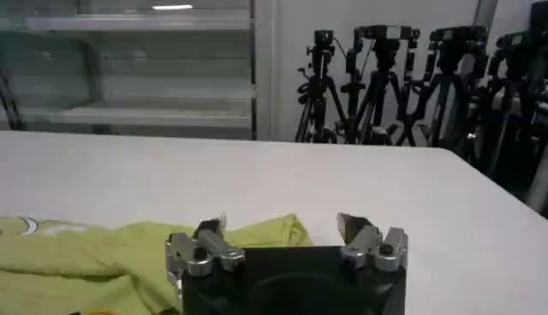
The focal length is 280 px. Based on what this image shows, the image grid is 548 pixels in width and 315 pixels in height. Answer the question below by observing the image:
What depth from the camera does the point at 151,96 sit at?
148.5cm

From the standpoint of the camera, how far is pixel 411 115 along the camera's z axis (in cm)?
131.2

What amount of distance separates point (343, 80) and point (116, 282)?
1.469m

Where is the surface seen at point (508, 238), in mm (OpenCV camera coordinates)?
(276, 90, 335)

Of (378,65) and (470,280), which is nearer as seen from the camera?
(470,280)

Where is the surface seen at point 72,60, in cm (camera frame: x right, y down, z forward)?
(-98.8, -49.4, 135.1)

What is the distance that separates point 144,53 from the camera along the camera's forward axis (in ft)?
4.633

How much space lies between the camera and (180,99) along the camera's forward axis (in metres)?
1.426

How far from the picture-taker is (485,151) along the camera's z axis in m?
1.175

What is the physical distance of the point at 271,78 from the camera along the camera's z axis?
1.451 meters

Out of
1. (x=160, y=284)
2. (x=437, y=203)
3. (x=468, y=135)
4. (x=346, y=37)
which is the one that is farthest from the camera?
(x=346, y=37)

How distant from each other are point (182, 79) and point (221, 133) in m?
0.336

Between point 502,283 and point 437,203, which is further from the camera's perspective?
point 437,203

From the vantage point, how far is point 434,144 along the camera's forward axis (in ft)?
3.744

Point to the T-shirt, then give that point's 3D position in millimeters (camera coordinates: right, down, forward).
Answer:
[129, 252], at (-158, 96, 301)

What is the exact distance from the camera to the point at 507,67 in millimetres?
1189

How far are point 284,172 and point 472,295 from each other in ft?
1.047

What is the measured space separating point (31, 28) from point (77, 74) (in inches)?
11.82
